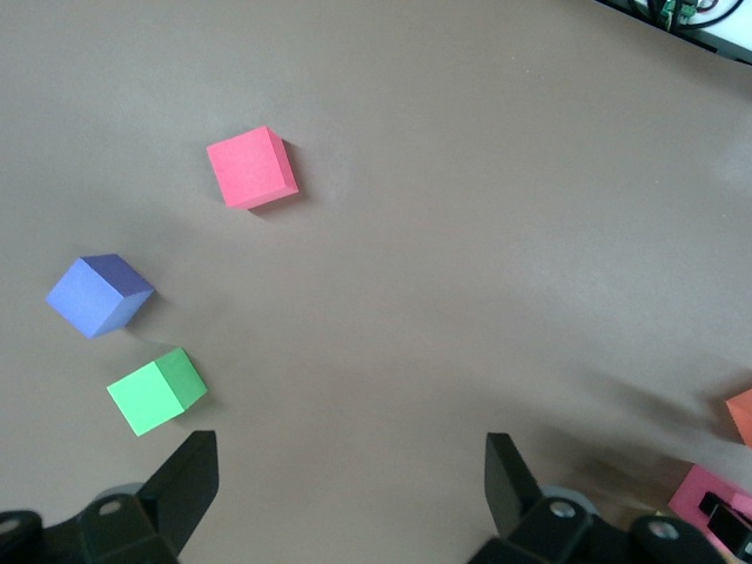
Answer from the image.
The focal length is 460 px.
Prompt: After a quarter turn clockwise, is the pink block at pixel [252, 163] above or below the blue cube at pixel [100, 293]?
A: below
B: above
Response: A

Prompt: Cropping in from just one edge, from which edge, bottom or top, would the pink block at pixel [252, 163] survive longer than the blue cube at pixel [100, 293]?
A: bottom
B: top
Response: A

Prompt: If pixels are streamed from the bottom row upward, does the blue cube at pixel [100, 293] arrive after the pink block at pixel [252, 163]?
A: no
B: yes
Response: A

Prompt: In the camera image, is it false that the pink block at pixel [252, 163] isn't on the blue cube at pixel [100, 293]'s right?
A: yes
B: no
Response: A

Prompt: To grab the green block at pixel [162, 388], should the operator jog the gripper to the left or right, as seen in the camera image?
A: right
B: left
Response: B

